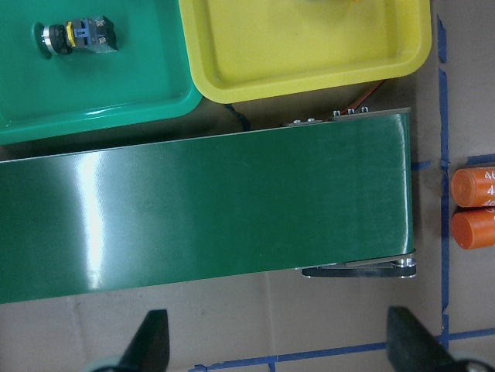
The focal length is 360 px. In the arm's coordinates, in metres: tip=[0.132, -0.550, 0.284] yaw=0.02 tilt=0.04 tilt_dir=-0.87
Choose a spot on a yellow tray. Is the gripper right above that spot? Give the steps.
Yellow tray: at (253, 49)
Going straight down, the gripper lands at: (256, 217)
Error right in the picture ≈ 0.002 m
Error up in the picture ≈ 0.181 m
Picture right, in the arm's axes = (cos(yaw), sin(yaw)) = (cos(0.02), sin(0.02)) = (1.000, 0.020)
Picture up, in the arm's axes = (-sin(yaw), cos(yaw)) = (-0.020, 1.000)
Move = error right × picture right + error up × picture up = 0.002 × (1.000, 0.020) + 0.181 × (-0.020, 1.000) = (-0.002, 0.181) m
Target = tip + move = (0.132, -0.550) + (-0.002, 0.181) = (0.130, -0.369) m
Length of the move = √((-0.002)² + 0.181²) = 0.181 m
Lined up (within 0.02 m)? 0.181 ≥ 0.02, so no
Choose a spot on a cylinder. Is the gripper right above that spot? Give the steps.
Cylinder: at (473, 184)
Going straight down, the gripper lands at: (256, 217)
Error right in the picture ≈ 0.252 m
Error up in the picture ≈ 0.025 m
Picture right, in the arm's axes = (cos(yaw), sin(yaw)) = (cos(0.02), sin(0.02)) = (1.000, 0.020)
Picture up, in the arm's axes = (-sin(yaw), cos(yaw)) = (-0.020, 1.000)
Move = error right × picture right + error up × picture up = 0.252 × (1.000, 0.020) + 0.025 × (-0.020, 1.000) = (0.252, 0.030) m
Target = tip + move = (0.132, -0.550) + (0.252, 0.030) = (0.384, -0.520) m
Length of the move = √(0.252² + 0.030²) = 0.254 m
Lined up (within 0.02 m)? 0.254 ≥ 0.02, so no
